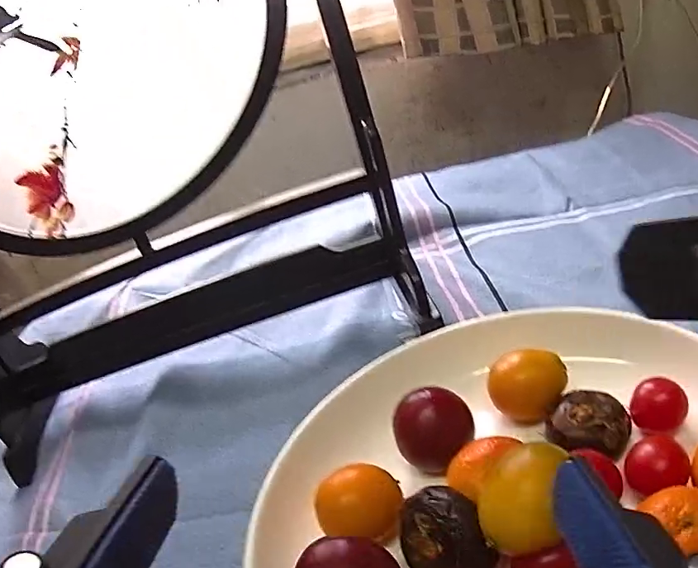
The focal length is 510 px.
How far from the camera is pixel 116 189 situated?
1.043 feet

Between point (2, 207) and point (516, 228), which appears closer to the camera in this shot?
point (2, 207)

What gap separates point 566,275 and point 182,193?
28.3 cm

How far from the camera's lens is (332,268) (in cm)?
36.9

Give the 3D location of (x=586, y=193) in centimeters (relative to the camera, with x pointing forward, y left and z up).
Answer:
(46.2, -23.4, 9.4)

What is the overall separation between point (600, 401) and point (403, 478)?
10.5 centimetres

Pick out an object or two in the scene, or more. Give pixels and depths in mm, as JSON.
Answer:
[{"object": "yellow-green fruit", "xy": [524, 494], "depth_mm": 158}, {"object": "black-framed round screen", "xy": [82, 38], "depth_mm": 269}, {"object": "white plate", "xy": [536, 326], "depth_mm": 278}]

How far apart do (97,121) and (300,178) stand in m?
0.766

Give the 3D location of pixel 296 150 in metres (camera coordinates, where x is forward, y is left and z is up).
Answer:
(1.023, 0.108, 0.277)

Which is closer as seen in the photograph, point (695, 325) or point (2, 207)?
point (695, 325)

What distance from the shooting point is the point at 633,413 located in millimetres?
213

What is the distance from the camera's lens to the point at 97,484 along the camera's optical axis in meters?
0.295

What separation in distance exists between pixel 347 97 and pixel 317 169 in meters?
0.746

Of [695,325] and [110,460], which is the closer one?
[695,325]

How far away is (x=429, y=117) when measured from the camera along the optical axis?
3.340 ft

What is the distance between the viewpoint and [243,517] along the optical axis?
25.4cm

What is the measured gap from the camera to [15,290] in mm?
1053

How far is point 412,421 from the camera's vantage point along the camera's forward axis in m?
0.229
